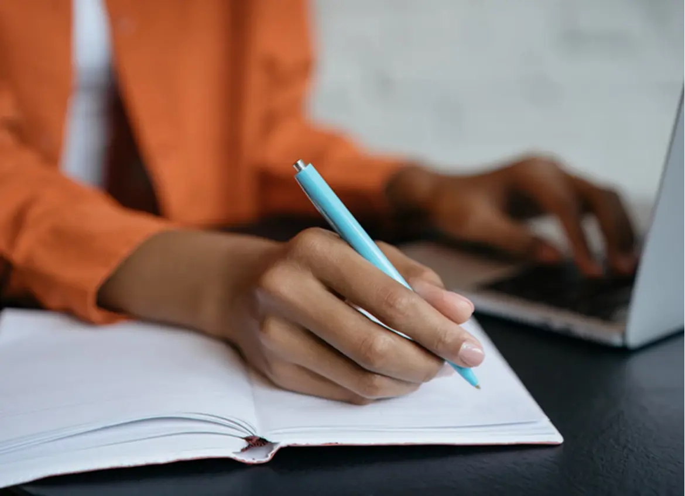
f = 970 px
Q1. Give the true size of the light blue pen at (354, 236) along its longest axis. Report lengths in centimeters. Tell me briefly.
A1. It's 13 centimeters long.

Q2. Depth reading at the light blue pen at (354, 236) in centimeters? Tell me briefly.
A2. It's about 44 centimeters away.

